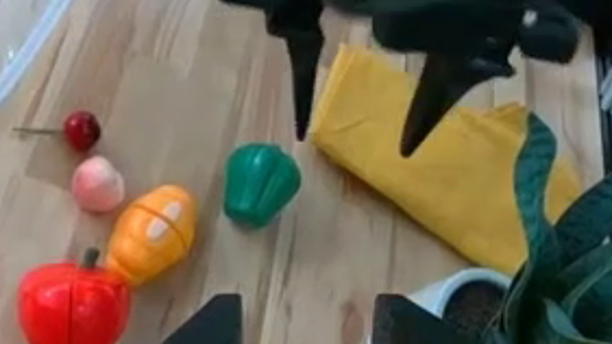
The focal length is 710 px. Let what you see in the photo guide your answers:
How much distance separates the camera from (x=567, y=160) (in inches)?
25.99

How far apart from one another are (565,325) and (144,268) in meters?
0.23

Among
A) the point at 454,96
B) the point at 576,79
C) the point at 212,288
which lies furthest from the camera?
the point at 576,79

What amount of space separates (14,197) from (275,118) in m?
0.20

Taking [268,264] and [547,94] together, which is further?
[547,94]

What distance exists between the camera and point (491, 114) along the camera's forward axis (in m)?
0.62

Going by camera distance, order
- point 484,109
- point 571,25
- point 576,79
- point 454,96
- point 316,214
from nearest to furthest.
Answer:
point 571,25 < point 454,96 < point 316,214 < point 484,109 < point 576,79

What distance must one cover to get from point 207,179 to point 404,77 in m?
0.20

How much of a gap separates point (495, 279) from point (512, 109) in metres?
0.23

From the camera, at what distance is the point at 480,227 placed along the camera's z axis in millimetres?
551

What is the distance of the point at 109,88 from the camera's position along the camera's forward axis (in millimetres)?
465

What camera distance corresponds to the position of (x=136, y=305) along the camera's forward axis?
1.350 ft

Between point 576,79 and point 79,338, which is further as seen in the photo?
point 576,79

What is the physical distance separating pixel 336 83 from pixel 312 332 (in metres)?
0.19

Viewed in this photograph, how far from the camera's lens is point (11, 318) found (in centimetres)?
37.3

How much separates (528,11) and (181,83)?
24.8 centimetres

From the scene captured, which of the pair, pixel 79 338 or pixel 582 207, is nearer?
pixel 79 338

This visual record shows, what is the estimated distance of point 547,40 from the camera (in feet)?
1.09

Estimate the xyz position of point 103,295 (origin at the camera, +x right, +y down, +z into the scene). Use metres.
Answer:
(-0.106, 0.064, 0.358)

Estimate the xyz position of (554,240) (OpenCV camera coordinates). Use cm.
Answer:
(12.9, 3.6, 37.8)

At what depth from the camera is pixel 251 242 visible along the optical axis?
46.8 cm

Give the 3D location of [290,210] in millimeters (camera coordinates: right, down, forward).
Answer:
(-11, 27, 494)

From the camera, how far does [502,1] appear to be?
0.32 m
